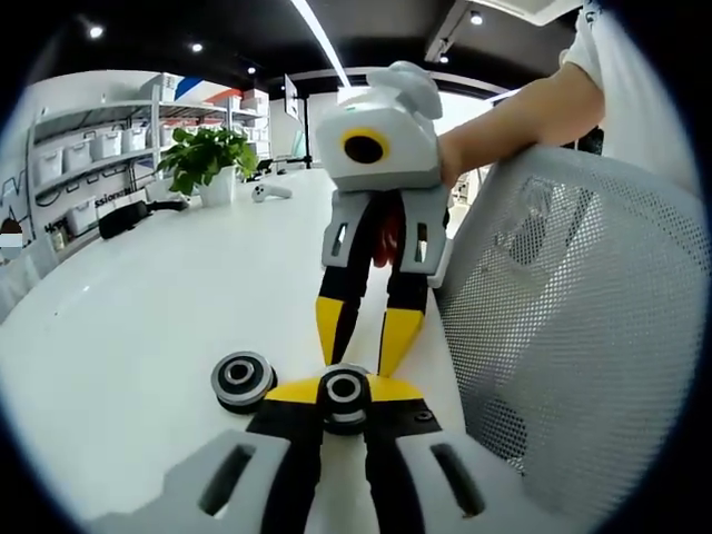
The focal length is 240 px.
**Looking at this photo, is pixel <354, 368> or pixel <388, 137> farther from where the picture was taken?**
pixel <354, 368>

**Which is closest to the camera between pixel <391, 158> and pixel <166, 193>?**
pixel <391, 158>

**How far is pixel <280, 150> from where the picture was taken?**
482.6 cm

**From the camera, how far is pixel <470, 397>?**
14.9 cm

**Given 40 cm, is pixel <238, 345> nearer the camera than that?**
yes

